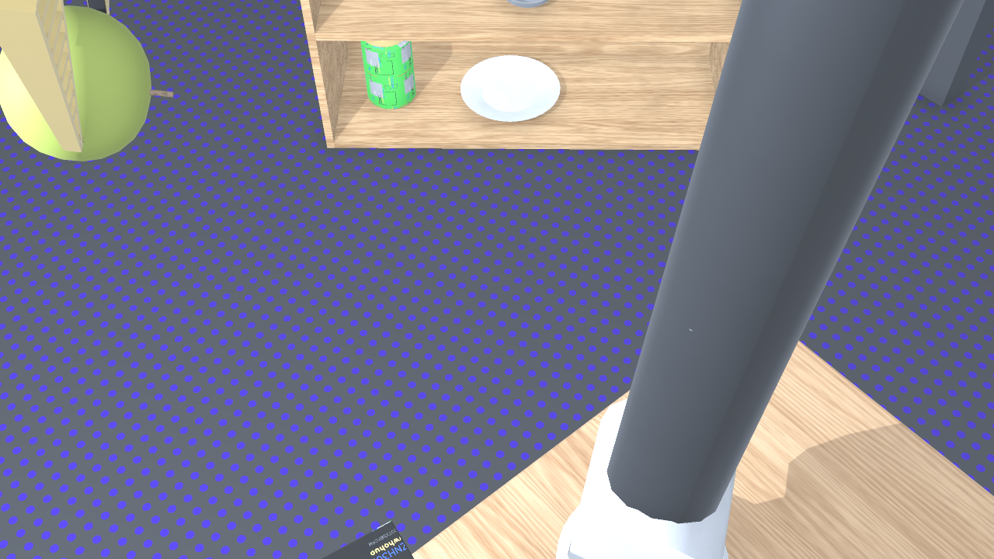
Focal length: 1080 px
- Pixel (x=67, y=56) — depth, in cm?
= 40.8
- Estimate how far from the lens pixel (x=735, y=77) is. Report lengths in cm.
= 36.3
- How far back from the lens is pixel (x=835, y=173), in cm?
= 36.5
- Of the two, pixel (x=286, y=449) and pixel (x=718, y=224), which one is farther back?
= pixel (x=286, y=449)
- Which object has the greater depth, pixel (x=870, y=82) or pixel (x=967, y=187)?
= pixel (x=967, y=187)
- Quick check: how far is pixel (x=870, y=82) from pixel (x=735, y=77), in cm?
= 4.7
